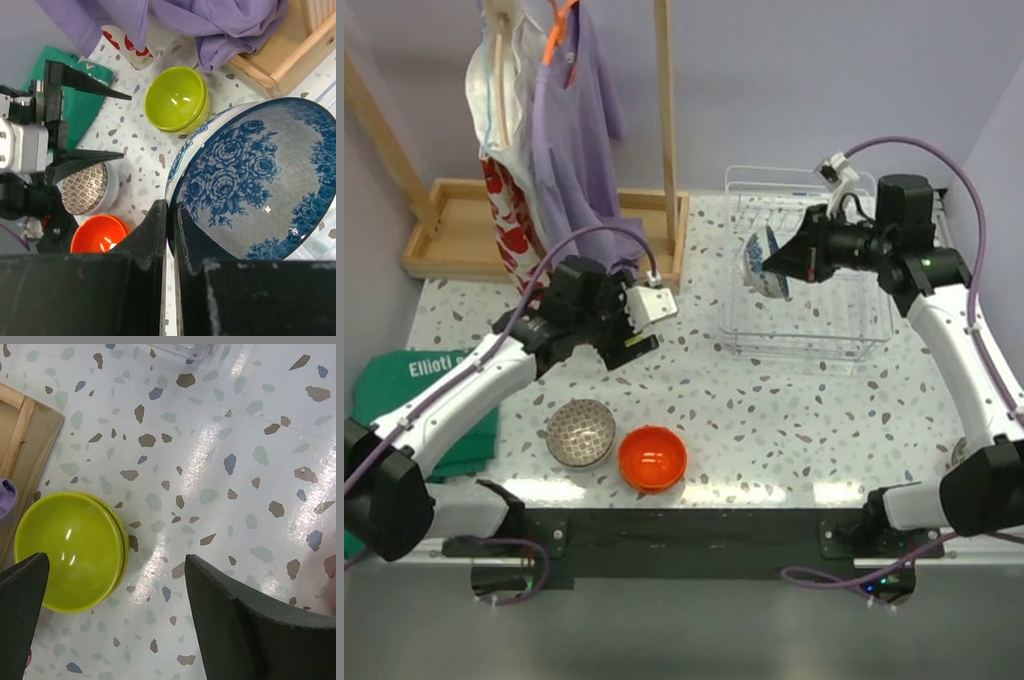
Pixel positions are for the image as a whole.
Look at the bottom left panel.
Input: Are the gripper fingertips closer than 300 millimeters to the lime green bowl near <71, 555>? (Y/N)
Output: Y
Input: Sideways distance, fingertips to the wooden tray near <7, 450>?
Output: 120 millimeters to the left
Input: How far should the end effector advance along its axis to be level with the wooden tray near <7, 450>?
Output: ~160 millimeters
